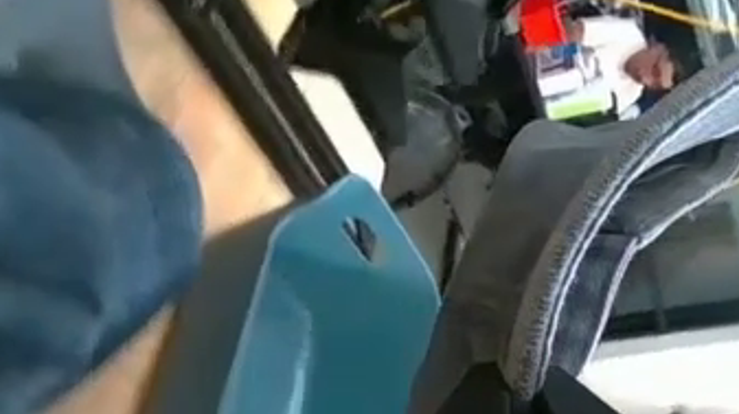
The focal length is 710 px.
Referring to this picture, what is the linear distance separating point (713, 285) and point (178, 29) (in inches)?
209.43

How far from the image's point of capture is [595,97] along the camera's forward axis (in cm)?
245.4

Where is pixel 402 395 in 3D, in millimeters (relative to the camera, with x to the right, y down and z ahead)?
(27, 151, 557)

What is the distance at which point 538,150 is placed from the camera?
0.123 m

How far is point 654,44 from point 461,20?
3183 millimetres

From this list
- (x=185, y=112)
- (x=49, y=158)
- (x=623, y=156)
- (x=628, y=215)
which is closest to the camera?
(x=623, y=156)

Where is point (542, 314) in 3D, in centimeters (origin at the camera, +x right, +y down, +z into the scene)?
(2.3, 1.4, 9.1)

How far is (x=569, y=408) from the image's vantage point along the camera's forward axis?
3.27 inches

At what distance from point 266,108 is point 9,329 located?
351 mm

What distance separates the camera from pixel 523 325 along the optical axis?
3.66 inches

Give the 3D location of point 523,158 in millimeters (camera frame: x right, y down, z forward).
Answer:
(27, -8, 125)

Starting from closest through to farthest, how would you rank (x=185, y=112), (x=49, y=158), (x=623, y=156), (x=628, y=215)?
1. (x=623, y=156)
2. (x=628, y=215)
3. (x=49, y=158)
4. (x=185, y=112)

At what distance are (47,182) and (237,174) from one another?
10.65 inches

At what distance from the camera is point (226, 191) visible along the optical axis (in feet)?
1.904

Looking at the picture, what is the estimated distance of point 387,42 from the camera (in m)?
0.368

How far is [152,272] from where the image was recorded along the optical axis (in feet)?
1.302

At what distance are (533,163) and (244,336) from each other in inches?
12.87

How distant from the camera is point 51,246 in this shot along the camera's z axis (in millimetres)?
333

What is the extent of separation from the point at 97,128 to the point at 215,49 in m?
0.221

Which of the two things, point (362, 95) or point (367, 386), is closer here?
point (362, 95)

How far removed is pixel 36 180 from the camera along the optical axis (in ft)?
1.071

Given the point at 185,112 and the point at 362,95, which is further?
the point at 185,112
